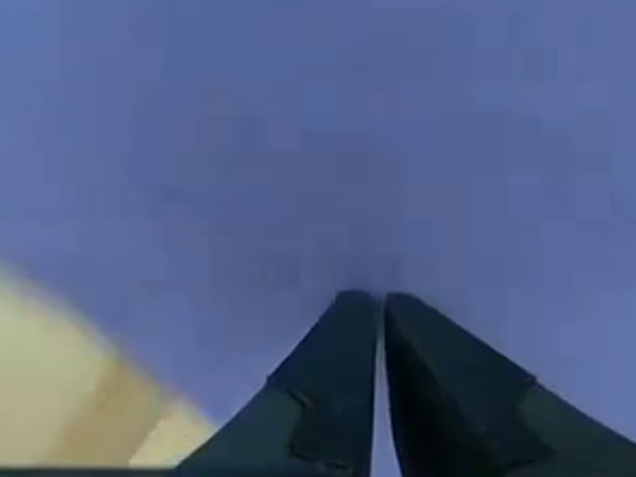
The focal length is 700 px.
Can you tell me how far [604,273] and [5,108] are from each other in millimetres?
98

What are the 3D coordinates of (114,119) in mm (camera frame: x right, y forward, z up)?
(-30, 100, 17)

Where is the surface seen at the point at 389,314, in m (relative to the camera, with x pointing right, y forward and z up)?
(0.010, 0.095, -0.010)

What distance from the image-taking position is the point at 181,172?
4.12 inches

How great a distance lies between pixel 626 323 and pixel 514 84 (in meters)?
0.050

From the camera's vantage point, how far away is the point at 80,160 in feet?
0.337

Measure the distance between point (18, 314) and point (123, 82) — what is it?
0.150 feet

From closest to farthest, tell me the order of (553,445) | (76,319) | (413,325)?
(553,445)
(413,325)
(76,319)

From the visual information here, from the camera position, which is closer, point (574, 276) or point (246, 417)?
point (246, 417)

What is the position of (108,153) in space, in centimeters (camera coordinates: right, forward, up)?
(-3.1, 10.2, 1.3)

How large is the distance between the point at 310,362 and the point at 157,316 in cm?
4.7

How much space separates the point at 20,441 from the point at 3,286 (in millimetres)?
34

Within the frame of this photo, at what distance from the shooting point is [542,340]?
0.123m

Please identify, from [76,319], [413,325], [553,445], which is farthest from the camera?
[76,319]

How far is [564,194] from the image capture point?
11.0cm

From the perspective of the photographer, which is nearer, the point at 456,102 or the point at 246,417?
the point at 246,417

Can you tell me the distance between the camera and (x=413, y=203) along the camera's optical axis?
109 mm

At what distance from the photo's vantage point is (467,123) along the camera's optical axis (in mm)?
103

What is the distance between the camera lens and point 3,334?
0.118 metres

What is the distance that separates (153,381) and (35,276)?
2.8cm

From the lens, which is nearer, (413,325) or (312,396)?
(312,396)

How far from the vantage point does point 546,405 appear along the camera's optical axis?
2.74 inches

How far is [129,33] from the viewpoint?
0.094 m
